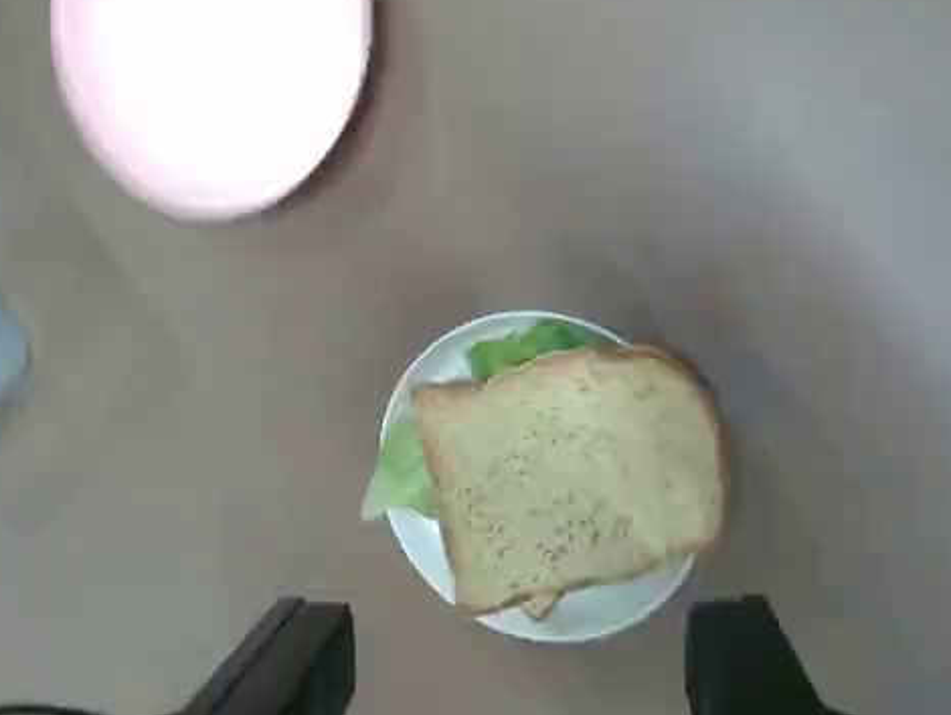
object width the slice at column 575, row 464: 13.4 centimeters
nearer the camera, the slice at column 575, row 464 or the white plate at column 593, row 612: The slice
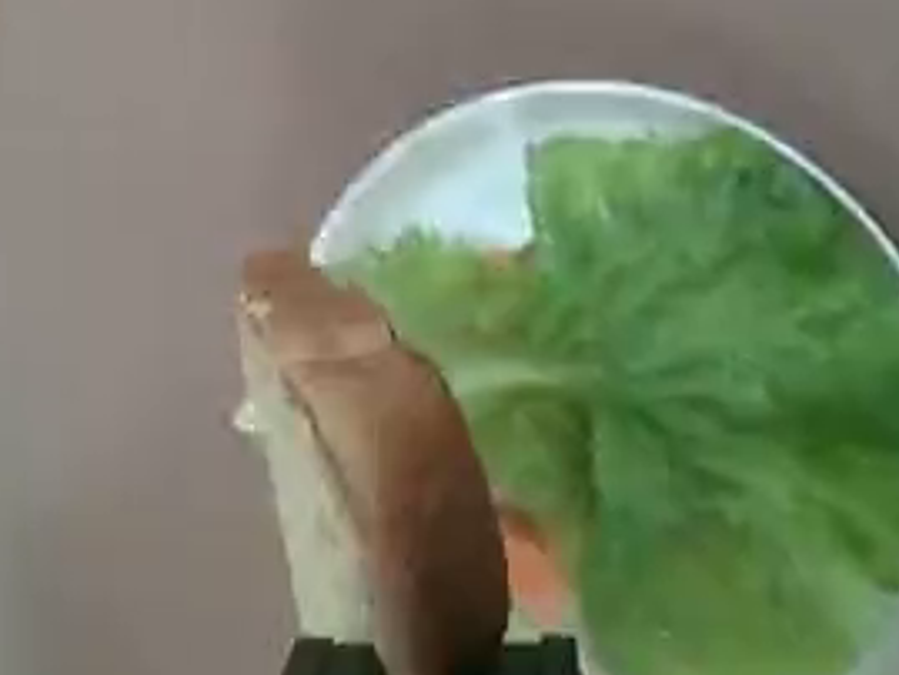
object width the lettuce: 10.0 centimeters
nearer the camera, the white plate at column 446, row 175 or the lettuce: The lettuce
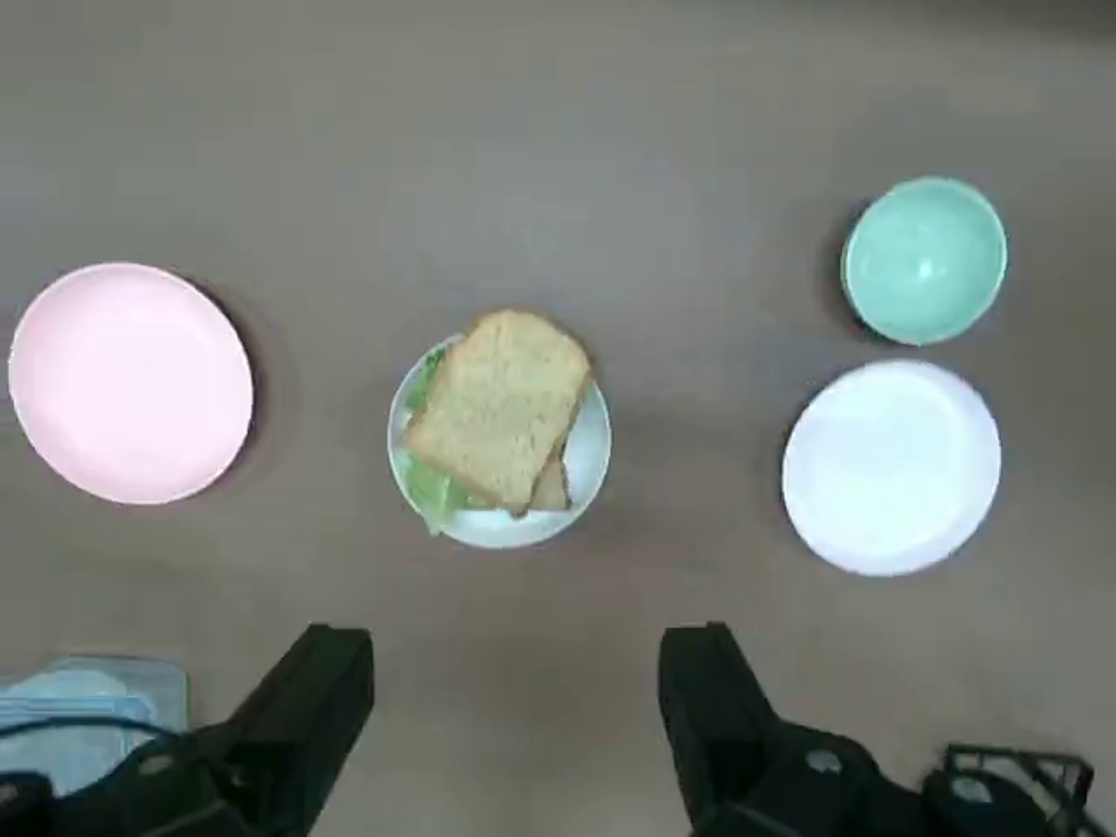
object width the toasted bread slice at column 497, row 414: 10.7 centimeters
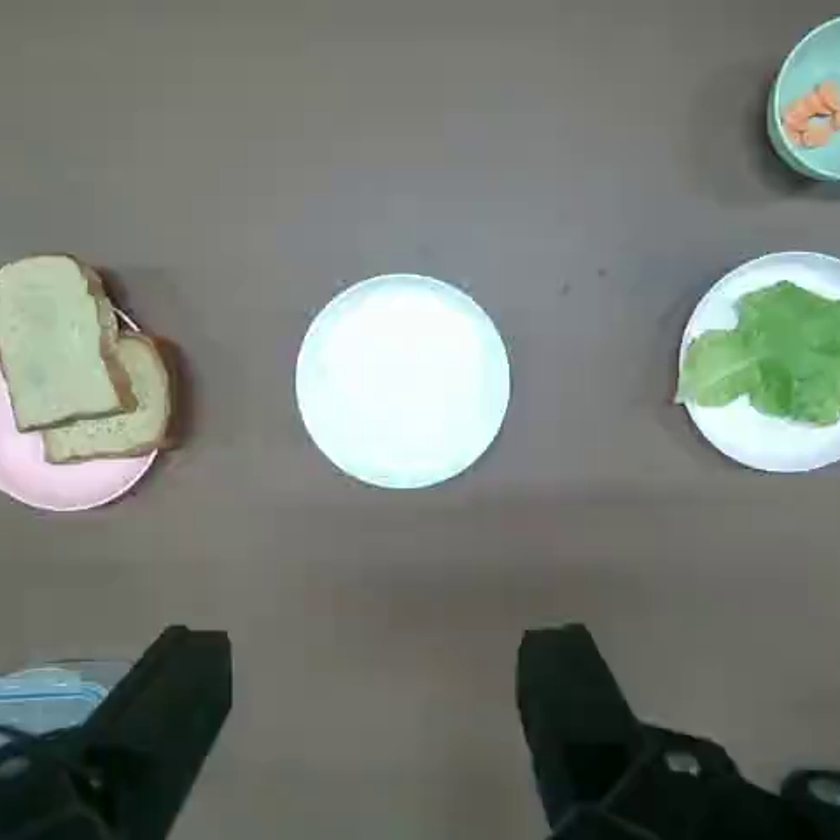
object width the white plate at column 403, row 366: 18.3 centimeters
